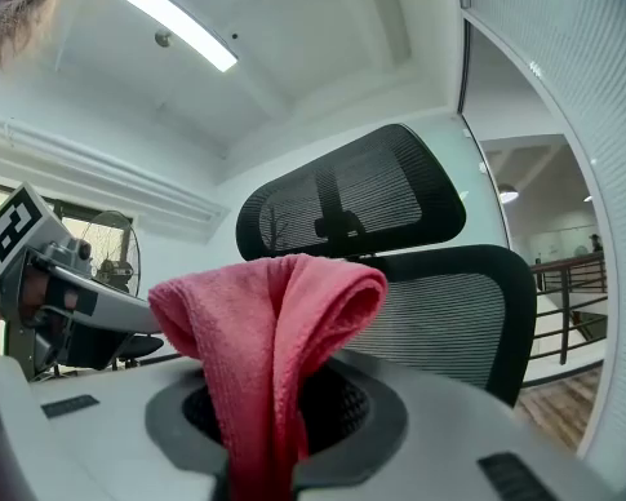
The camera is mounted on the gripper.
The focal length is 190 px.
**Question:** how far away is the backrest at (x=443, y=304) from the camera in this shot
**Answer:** About 0.252 meters.

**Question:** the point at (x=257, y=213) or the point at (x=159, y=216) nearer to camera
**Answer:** The point at (x=257, y=213).

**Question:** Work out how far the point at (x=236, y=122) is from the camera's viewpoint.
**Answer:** About 2.381 meters.

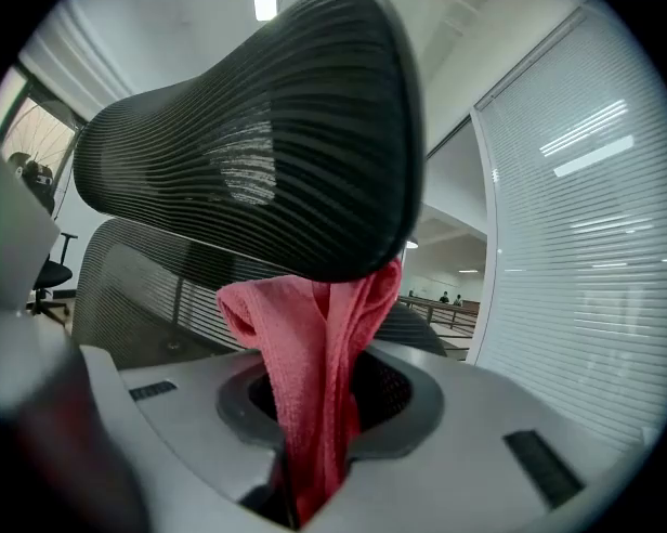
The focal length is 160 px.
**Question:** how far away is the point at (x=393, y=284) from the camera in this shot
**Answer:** About 0.077 meters.

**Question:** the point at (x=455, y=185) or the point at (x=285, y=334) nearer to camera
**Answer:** The point at (x=285, y=334).

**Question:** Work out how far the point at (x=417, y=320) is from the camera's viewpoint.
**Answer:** About 0.117 meters.

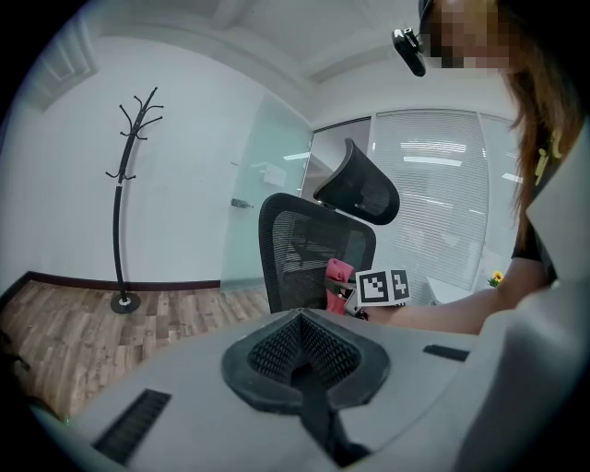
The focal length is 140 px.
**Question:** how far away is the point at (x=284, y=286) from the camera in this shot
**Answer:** About 0.321 meters.

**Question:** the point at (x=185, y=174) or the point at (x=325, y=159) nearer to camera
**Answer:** The point at (x=185, y=174).

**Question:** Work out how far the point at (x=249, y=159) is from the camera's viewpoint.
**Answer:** About 1.326 meters.

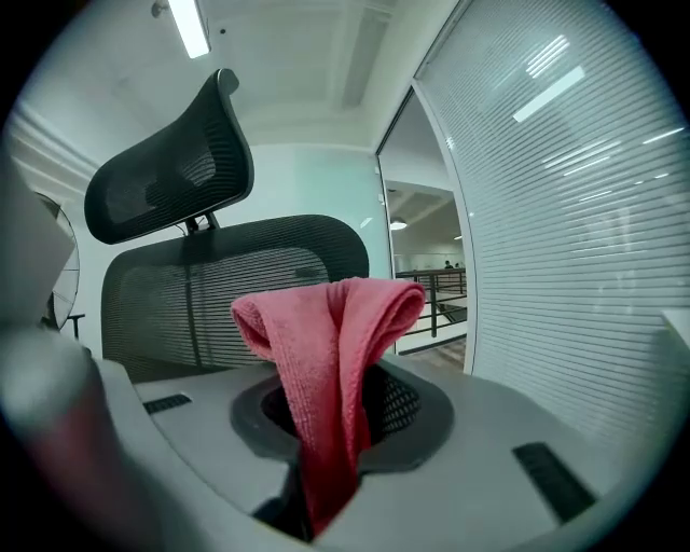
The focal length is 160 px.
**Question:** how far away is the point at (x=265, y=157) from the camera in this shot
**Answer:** About 1.419 meters.

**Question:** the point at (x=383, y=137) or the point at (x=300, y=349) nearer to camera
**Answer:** The point at (x=300, y=349).

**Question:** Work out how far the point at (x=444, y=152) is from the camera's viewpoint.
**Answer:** About 0.680 meters.

